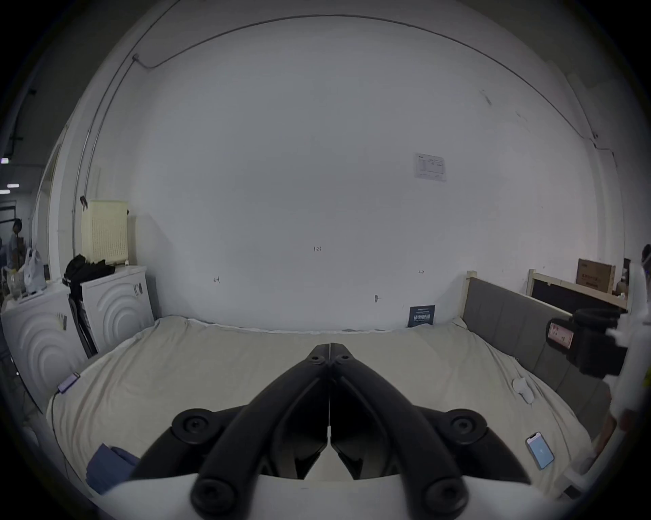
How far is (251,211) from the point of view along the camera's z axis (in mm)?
1020

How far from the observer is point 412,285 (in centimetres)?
106.3

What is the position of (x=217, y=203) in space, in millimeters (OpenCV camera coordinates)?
(-653, -343, 1016)

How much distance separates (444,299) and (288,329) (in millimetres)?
991

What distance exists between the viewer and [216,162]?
0.976 m

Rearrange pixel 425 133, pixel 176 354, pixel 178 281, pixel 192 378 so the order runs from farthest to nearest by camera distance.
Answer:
1. pixel 178 281
2. pixel 425 133
3. pixel 176 354
4. pixel 192 378

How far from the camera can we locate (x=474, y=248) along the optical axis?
40.36 inches

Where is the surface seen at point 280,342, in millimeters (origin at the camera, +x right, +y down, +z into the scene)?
(-227, 406, 891)

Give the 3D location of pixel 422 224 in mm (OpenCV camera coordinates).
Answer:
(562, -208, 1017)

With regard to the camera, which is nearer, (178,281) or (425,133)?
(425,133)

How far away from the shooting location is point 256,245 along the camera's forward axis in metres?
1.046

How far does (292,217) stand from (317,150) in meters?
0.407

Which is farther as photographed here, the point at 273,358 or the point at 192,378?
the point at 273,358

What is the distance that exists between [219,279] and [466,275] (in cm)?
154.0

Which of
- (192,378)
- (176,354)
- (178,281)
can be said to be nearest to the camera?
(192,378)

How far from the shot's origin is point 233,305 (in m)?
1.095

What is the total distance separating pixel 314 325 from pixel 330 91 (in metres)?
1.453

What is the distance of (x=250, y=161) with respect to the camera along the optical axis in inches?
38.43

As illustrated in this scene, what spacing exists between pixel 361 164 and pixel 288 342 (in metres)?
1.025

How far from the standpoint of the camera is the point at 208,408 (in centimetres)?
41.4

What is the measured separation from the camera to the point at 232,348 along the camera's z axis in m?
0.780

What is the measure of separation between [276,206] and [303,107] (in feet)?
2.117

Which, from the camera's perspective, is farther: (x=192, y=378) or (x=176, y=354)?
(x=176, y=354)
